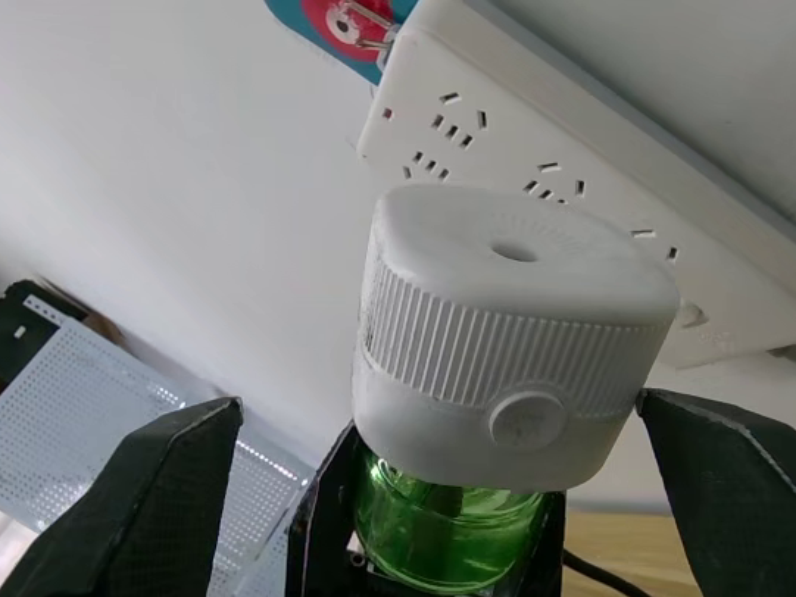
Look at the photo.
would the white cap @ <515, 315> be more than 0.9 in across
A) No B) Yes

B)

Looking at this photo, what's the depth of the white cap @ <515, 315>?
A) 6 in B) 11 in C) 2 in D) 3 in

D)

